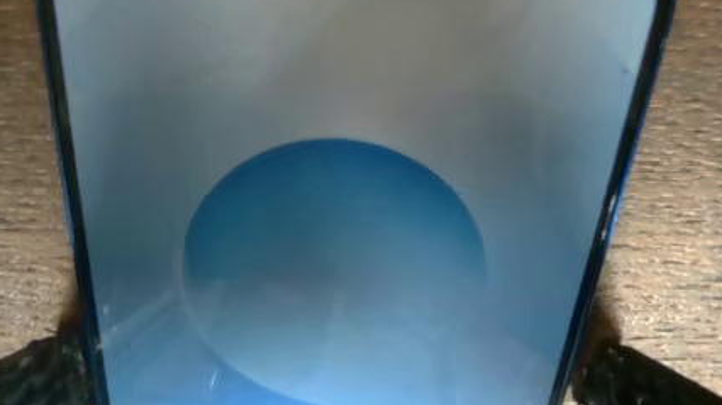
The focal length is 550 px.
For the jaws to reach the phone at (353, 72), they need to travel 0.2 cm to the right, 5.4 cm up and 0.5 cm back.
